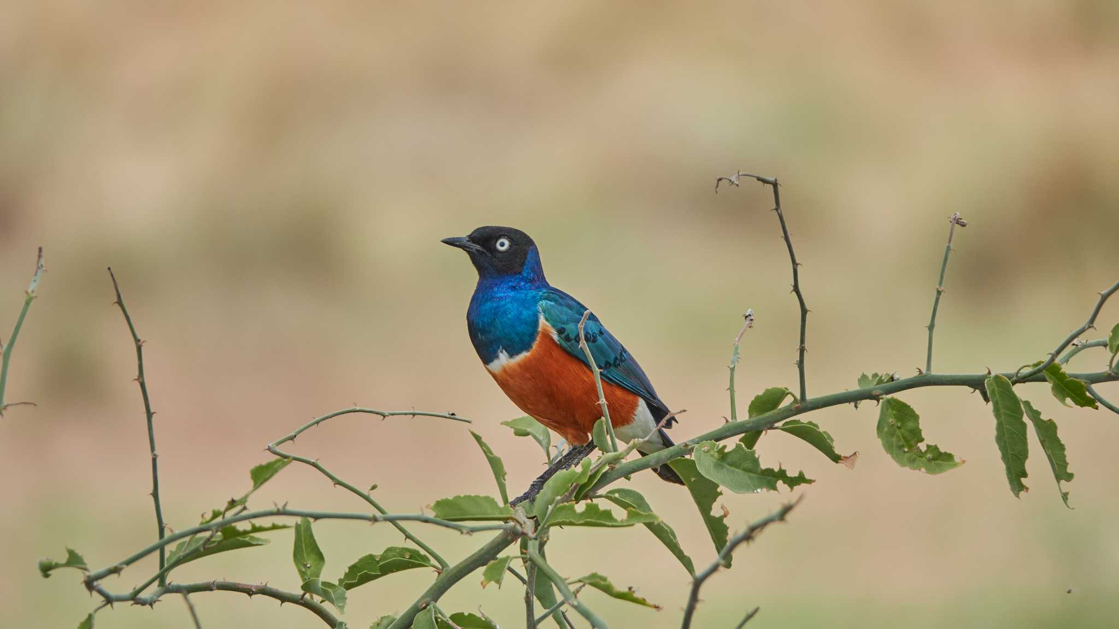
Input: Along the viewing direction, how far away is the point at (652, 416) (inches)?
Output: Around 33.4 inches.
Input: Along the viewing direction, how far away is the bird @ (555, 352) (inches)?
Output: Around 31.4 inches.
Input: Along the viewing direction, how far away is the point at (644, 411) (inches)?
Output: Around 32.9 inches.
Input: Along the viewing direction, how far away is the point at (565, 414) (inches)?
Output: Around 31.5 inches.
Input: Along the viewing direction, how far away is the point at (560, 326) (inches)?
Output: Around 31.4 inches.
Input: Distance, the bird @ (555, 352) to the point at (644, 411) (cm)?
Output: About 7.3 centimeters, straight-line.
